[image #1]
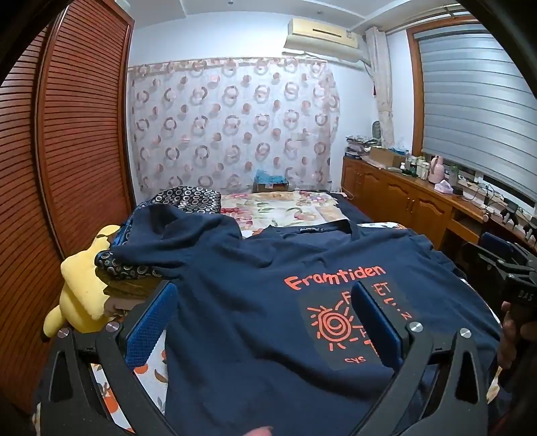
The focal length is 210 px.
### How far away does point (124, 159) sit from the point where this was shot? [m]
1.03

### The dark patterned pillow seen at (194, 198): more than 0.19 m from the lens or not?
yep

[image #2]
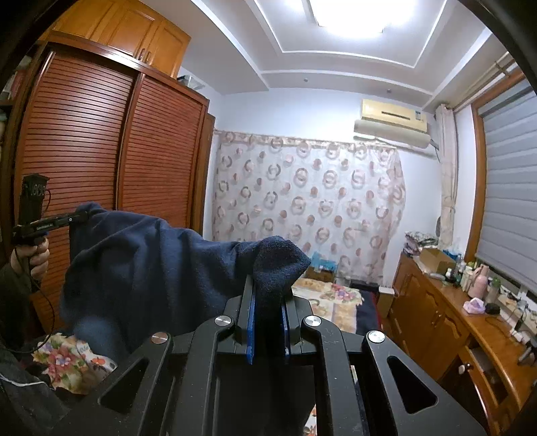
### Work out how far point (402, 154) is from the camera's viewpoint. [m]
1.83

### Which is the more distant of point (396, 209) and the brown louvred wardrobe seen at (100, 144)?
point (396, 209)

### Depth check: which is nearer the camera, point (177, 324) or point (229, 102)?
point (177, 324)

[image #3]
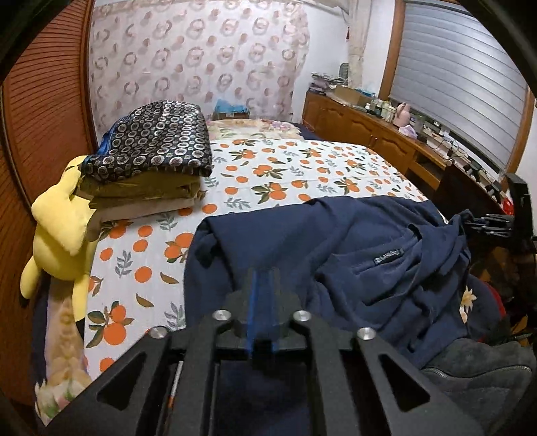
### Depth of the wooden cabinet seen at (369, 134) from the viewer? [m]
1.40

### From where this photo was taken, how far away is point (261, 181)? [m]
0.34

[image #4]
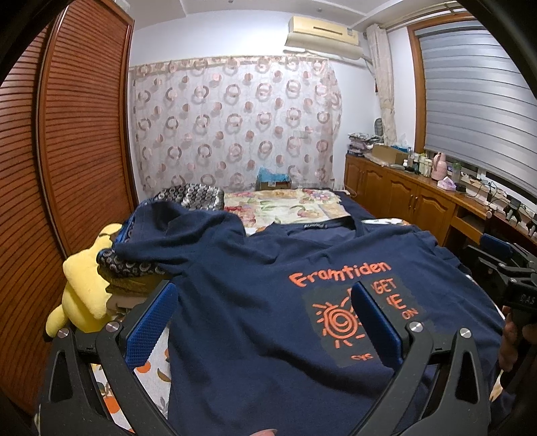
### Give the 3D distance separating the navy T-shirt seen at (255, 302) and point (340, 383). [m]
0.15

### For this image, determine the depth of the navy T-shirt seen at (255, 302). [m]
0.26

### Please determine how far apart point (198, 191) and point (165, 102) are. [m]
1.87

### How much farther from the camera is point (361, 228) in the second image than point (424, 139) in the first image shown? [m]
0.67

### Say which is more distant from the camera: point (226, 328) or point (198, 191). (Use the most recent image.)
point (198, 191)

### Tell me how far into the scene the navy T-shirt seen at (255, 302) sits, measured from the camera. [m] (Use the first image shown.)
0.27

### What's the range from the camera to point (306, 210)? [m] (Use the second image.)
2.26

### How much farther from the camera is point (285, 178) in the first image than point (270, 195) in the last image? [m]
0.70

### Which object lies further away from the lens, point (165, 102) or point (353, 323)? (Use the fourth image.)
point (165, 102)

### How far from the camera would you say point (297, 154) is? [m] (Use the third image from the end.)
2.19

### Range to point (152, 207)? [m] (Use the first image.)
0.32

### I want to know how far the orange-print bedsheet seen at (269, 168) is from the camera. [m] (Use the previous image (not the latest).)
0.37

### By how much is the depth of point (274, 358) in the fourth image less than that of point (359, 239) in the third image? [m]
0.04

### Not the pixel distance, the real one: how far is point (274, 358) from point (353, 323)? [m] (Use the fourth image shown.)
0.11

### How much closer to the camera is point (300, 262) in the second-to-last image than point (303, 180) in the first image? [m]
2.01

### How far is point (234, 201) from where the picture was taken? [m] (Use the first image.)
1.40

